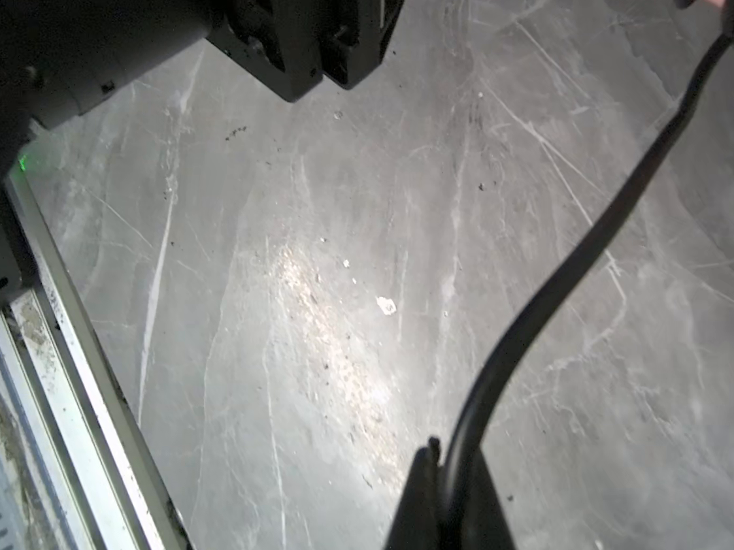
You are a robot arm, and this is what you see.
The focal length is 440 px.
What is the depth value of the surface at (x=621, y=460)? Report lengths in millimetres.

245

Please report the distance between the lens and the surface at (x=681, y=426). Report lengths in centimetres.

23.3

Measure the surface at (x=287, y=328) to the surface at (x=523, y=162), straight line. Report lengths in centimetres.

18.2

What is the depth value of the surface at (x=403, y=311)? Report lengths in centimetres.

28.1

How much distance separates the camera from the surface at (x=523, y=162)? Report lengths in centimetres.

25.3

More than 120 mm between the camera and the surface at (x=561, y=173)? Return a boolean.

true

